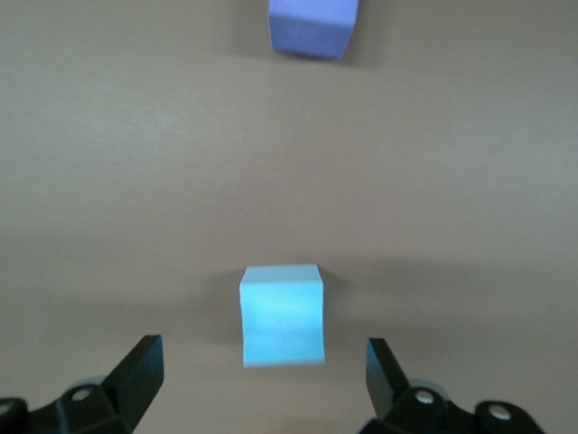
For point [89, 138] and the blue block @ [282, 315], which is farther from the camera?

point [89, 138]

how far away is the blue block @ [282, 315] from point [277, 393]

roughly 11.3 cm

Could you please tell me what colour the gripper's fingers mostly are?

Mostly black

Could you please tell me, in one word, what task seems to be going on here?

Grasping

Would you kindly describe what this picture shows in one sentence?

Two black gripper fingers reach in from the bottom corners towards a light blue block on a plain greyish-beige surface, with a darker blue block partly visible at the top.

